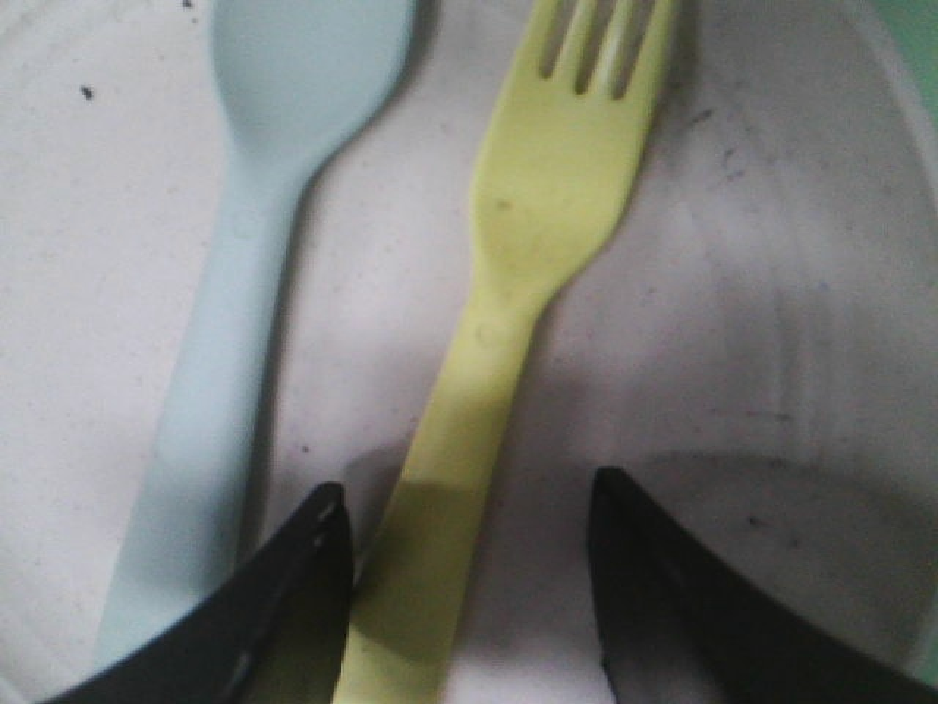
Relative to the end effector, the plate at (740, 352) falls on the right.
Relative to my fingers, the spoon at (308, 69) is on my left.
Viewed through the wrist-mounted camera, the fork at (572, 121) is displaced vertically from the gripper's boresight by 6.3 cm up.
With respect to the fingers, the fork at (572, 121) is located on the right.
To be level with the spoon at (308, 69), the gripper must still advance 2.1 cm.
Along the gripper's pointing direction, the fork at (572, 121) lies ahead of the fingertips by 1.6 cm.
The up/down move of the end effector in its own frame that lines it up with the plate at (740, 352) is 2.7 cm up.
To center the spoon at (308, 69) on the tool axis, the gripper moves 2.7 cm left and 7.0 cm up.
